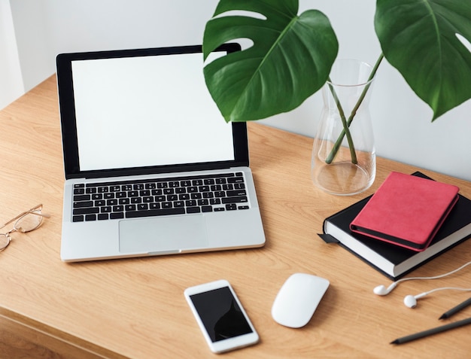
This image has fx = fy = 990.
Edge to edge, how wide is the clear glass vase @ <339, 144>? No need to be exact.
Answer: 0.1 m.
I need the length of the clear glass vase @ <339, 144>.
A) 0.7 m
B) 0.2 m
C) 0.4 m
Answer: B) 0.2 m
In the real world, how long is the laptop keyboard? No need to be exact.
Answer: 0.3 m.
If you measured straight from the pink notebook @ <406, 211> to the laptop keyboard @ <159, 196> with a ruler, what would you get?
A) 0.4 m
B) 0.2 m
Answer: A) 0.4 m
Is the breadth of the pink notebook smaller than 0.2 m?
A) Yes
B) No
Answer: A) Yes
Any idea how wide the laptop is?
A) 0.5 m
B) 0.3 m
C) 0.2 m
D) 0.1 m
Answer: B) 0.3 m
